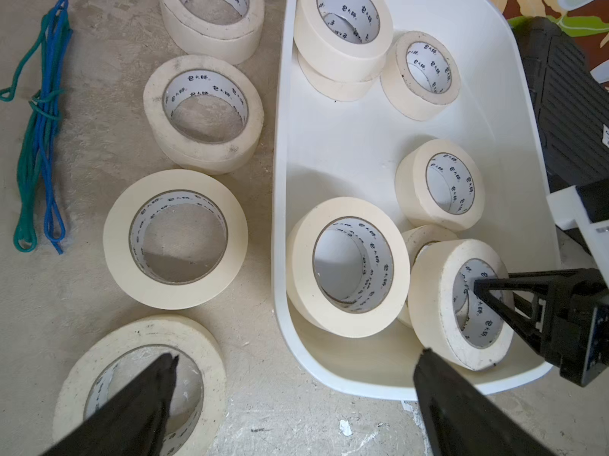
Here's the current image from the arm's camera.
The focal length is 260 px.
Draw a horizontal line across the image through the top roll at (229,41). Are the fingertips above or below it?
The fingertips appear below the top roll at (229,41) in the image.
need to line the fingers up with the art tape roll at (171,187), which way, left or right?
Pretty sure it's left.
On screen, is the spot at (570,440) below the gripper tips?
Yes.
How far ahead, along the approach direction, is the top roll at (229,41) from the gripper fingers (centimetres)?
I'd say 27.6 centimeters.
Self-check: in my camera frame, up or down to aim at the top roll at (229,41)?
The answer is up.
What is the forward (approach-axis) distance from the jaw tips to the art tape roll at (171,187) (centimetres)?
It's 15.8 centimeters.
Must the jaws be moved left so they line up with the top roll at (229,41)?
Yes
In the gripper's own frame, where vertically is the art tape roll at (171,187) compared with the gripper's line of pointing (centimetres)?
A correction of 1.1 centimeters up.
